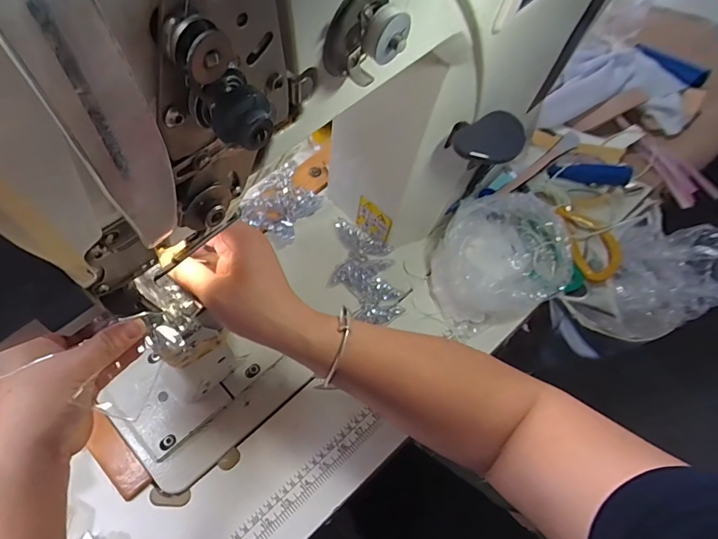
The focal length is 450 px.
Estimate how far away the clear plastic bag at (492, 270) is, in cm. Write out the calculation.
Edges: (429, 263), (573, 264)
True size ≈ 15.9 cm
Apparent size = sqrt((573 - 429)^2 + (264 - 263)^2) = 144 px
Distance = focal length * true size / apparent size = 450 * 15.9 / 144 = 49.7 cm
